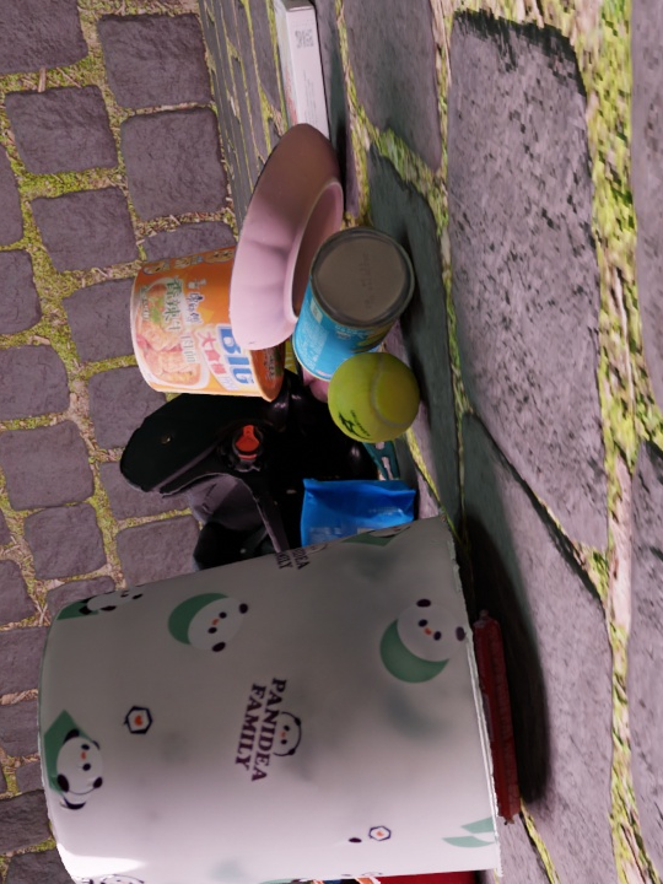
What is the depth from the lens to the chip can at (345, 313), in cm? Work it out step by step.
Edge pixels: (397, 241), (304, 370)
Physical size across the line of sight: about 11.8 cm
Size in the image = sqrt((397 - 304)^2 + (370 - 241)^2) = 159 px
Focal length: about 1130 px
Depth = focal length * physical size / size in the image = 1130 * 11.8 / 159 = 83.9 cm
